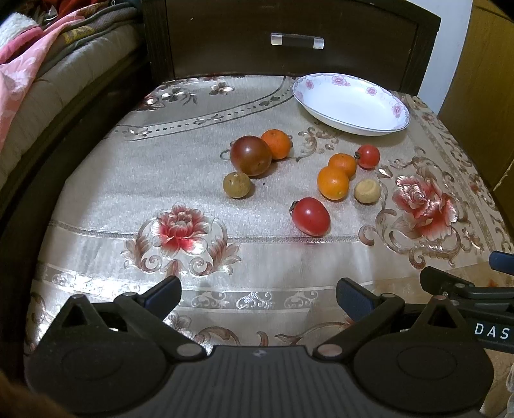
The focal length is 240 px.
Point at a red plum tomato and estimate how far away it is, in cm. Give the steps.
Position in the image: (311, 216)
Opposite edges: (299, 200), (323, 236)
Apparent span = √((323 - 299)² + (236 - 200)²) = 43 px
Real span ≈ 3.7 cm
Distance = focal length · real span / apparent span = 240 · 3.7 / 43 = 20.7 cm
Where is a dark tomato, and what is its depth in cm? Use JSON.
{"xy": [251, 155], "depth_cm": 21.9}
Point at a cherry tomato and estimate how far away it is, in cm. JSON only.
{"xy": [368, 157], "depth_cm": 24.3}
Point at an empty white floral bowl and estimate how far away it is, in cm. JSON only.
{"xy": [350, 104], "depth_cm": 32.9}
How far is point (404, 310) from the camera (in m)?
0.079
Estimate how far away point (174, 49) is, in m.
0.328
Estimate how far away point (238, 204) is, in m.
0.224
